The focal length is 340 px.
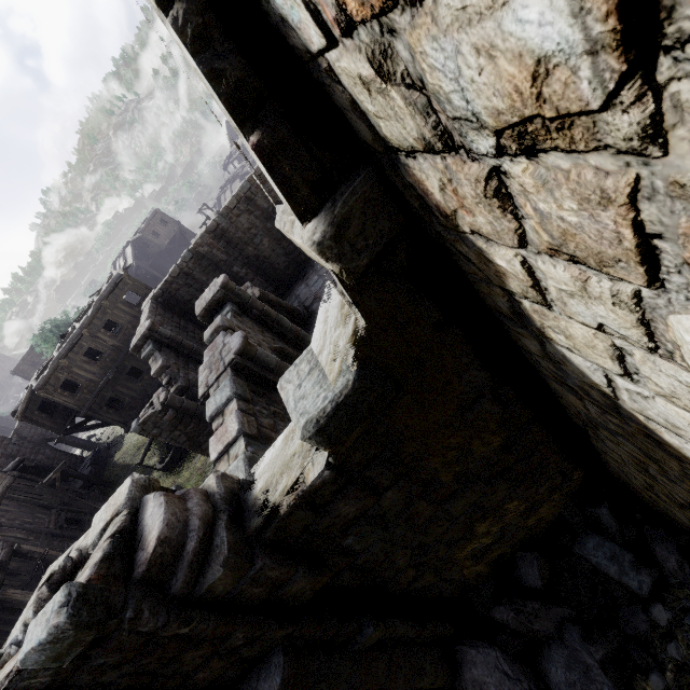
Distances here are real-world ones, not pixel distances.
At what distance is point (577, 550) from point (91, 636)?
6118mm

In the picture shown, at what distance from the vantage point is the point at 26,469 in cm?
2189

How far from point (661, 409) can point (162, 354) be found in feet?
58.1

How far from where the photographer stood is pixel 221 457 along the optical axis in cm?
592

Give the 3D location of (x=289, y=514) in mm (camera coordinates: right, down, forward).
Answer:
(-488, 1493, 3033)

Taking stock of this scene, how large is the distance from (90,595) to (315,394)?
2044mm

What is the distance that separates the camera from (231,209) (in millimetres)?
19703

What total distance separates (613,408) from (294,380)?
2343 mm

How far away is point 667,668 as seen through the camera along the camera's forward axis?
430 centimetres

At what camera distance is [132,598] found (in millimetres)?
2529

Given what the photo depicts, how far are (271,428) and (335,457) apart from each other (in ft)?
13.6

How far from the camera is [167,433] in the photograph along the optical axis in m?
13.2

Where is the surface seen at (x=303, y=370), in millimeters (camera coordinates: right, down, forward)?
(-354, 216, 2945)

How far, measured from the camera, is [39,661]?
2223 millimetres

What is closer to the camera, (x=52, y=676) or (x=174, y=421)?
(x=52, y=676)

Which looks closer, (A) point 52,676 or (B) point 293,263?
(A) point 52,676

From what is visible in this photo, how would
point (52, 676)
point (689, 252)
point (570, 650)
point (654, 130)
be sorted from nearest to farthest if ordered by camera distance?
point (654, 130)
point (689, 252)
point (52, 676)
point (570, 650)

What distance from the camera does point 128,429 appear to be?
2417 centimetres

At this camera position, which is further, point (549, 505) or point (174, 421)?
point (174, 421)

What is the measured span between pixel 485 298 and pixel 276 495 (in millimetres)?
2349

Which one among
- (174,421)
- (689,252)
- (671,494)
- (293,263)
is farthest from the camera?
(293,263)

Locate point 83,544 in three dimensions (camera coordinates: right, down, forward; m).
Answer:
(-2.50, 1.91, 3.30)

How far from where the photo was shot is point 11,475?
779 inches
